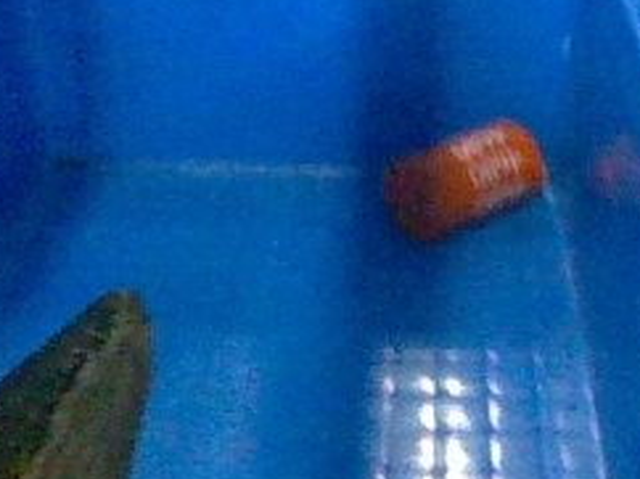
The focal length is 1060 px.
Edge to edge, the small orange plastic cylinder cap @ (487, 170) spans 4.3 centimeters.
Measured end to end, the small orange plastic cylinder cap @ (487, 170) is approximately 8.5 centimeters.
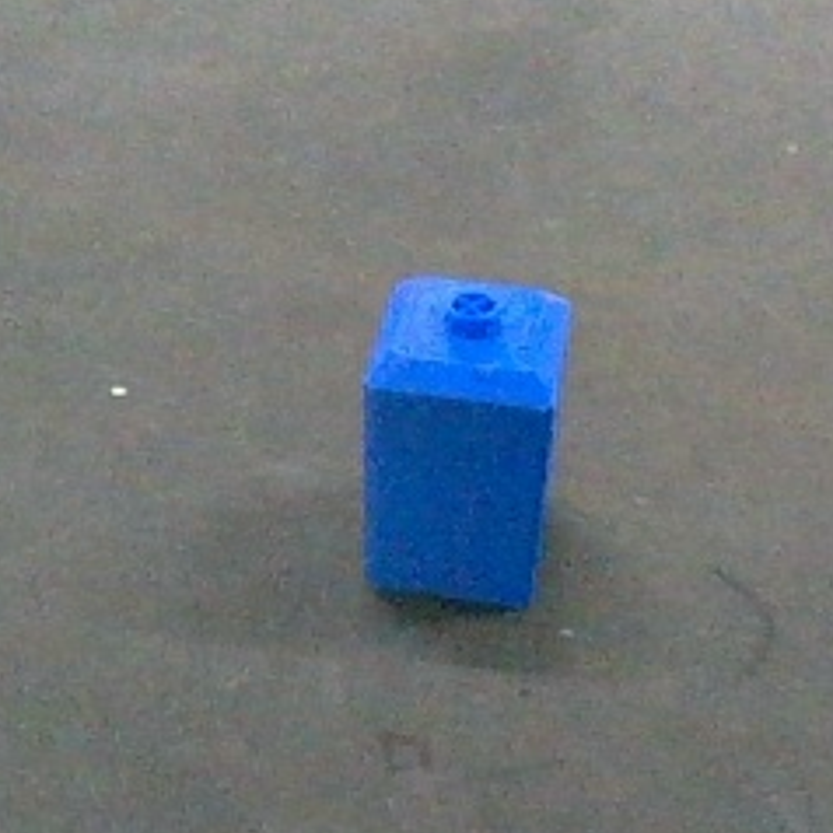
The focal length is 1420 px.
Edge to edge, the blue block spans 4.4 centimeters.
Measured end to end, the blue block is approximately 8.2 centimeters.
